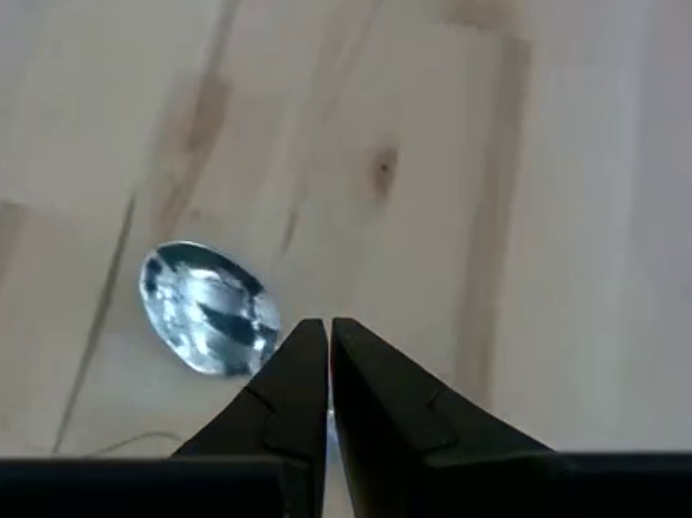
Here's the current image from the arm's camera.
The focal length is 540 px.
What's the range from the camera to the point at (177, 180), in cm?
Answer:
18.6 centimeters.
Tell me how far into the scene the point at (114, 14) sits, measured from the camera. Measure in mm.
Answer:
196 millimeters.
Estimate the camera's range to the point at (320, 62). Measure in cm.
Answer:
20.6 centimeters.
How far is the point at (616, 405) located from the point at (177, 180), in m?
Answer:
0.169 meters.
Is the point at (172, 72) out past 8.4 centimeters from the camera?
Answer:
Yep.
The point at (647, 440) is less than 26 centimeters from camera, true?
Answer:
Yep.
